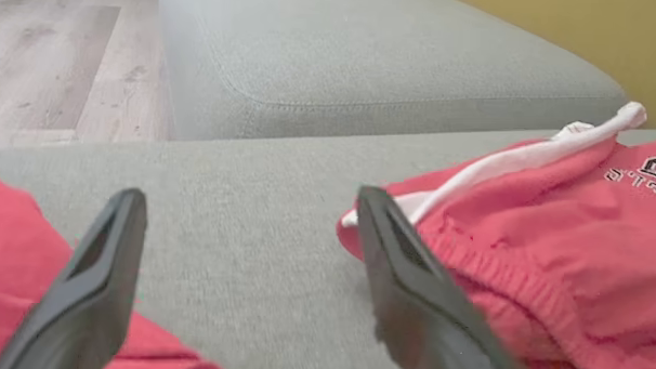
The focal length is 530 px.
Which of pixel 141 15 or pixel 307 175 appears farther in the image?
pixel 141 15

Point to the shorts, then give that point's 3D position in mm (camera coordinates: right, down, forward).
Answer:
(594, 258), at (100, 28, 216)

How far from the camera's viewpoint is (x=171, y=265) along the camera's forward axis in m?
0.245

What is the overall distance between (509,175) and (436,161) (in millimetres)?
89

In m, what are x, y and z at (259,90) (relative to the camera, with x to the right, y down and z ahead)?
(-0.077, -0.105, 0.583)

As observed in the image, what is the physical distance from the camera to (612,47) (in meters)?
0.819

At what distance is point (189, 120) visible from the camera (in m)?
0.698

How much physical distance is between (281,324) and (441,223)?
80 mm

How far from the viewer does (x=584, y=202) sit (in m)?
0.299

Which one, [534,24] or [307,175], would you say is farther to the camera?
[534,24]

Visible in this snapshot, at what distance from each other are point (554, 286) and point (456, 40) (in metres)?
0.578

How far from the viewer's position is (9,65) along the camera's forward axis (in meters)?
1.406

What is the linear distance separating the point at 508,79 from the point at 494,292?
516mm

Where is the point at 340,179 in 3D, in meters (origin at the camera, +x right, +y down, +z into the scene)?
(0.007, -0.004, 0.340)

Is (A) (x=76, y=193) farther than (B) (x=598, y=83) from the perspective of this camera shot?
No

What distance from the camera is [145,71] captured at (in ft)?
4.830

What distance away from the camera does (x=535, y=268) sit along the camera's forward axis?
212 mm

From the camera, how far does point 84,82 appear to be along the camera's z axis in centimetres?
135.5
